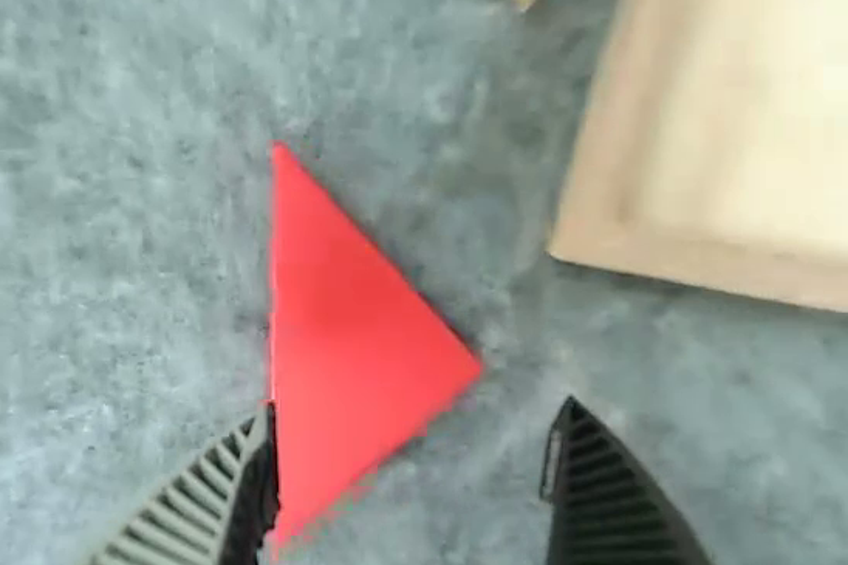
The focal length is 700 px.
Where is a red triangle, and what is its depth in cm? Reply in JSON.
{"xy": [347, 345], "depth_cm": 15.4}
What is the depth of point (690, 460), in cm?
16.2
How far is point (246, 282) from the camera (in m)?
0.152
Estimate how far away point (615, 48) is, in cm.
13.8
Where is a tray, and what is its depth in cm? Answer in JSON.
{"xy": [663, 236], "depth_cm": 14.3}
